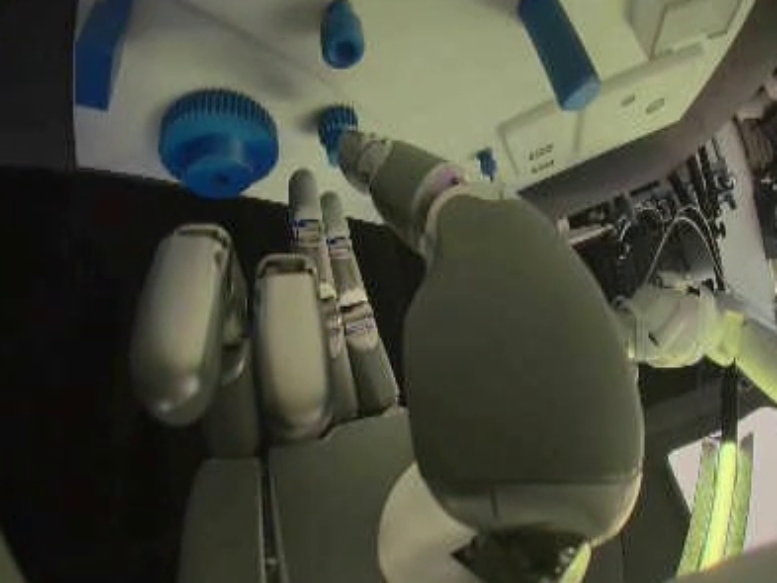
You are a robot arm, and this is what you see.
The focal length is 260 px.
Query: How do the blue cylinder and the blue gear compare, which is closer to the camera? Return JSON.
Result: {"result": "blue cylinder"}
Query: Work out how long the small blue stud is. Answer in centimetres. Roughly is fine. Return JSON.
Result: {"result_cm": 2}
